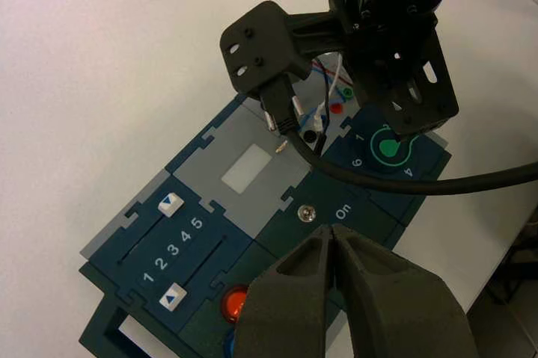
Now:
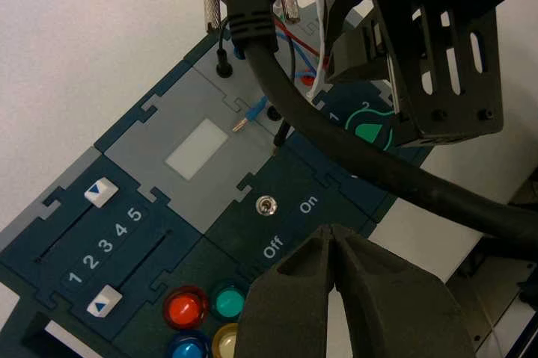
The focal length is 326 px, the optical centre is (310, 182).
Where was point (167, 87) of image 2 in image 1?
[222, 121]
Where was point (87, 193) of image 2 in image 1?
[161, 204]
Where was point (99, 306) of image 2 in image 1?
[170, 299]
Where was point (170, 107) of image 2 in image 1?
[225, 136]
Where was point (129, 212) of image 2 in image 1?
[192, 221]
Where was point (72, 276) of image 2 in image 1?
[146, 276]
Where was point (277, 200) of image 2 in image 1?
[315, 208]
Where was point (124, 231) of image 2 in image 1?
[188, 237]
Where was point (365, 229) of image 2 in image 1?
[394, 234]
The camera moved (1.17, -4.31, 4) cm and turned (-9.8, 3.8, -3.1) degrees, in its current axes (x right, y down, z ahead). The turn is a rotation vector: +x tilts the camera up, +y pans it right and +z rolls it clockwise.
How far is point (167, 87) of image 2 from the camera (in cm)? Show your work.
Same point in image 1: (222, 121)
Lens distortion: small
With the camera's turn undone = (222, 121) rotated by (9.8, -3.8, 3.1) degrees = (198, 53)
Disparity in y = 53 - 87 = -34 px
Pixels from centre = 53 - 182 = -129 px
Depth = (focal length * move down - pixels from centre * move ahead) / disparity = (326 * (-4.31) - (-129) * 4) / (-34) = (-1405.06 - (-516)) / (-34) = -889.06 / (-34) = 26.1 cm
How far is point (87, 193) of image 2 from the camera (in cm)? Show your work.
Same point in image 1: (161, 204)
Lens distortion: small
With the camera's turn undone = (161, 204) rotated by (9.8, -3.8, 3.1) degrees = (134, 139)
Disparity in y = 139 - 193 = -54 px
Pixels from centre = 139 - 182 = -43 px
Depth = (focal length * move down - pixels from centre * move ahead) / disparity = (326 * (-4.31) - (-43) * 4) / (-54) = (-1405.06 - (-172)) / (-54) = -1233.06 / (-54) = 22.8 cm
